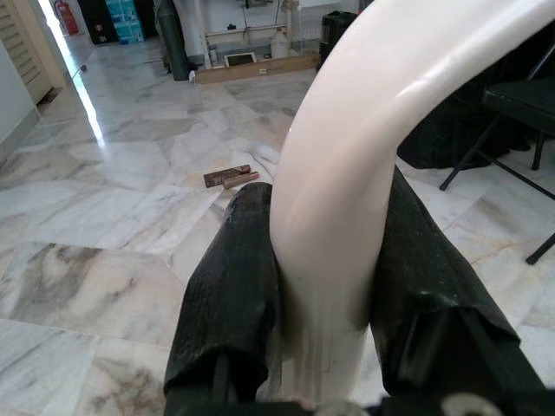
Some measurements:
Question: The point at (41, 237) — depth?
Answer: 1283 mm.

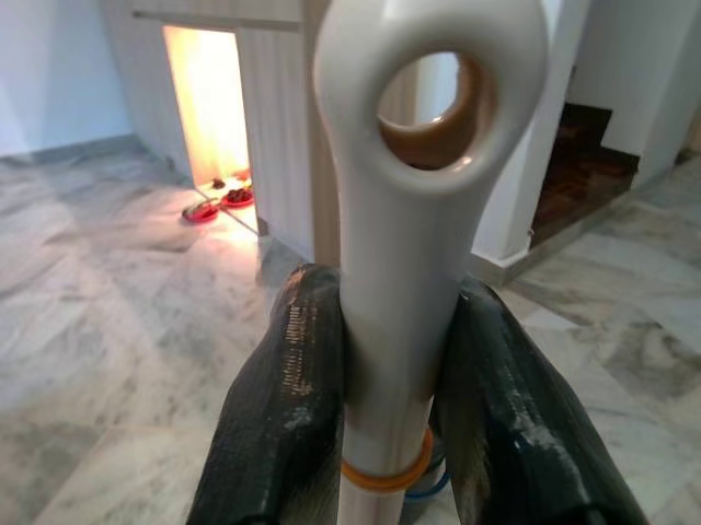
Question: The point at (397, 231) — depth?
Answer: 62 mm.

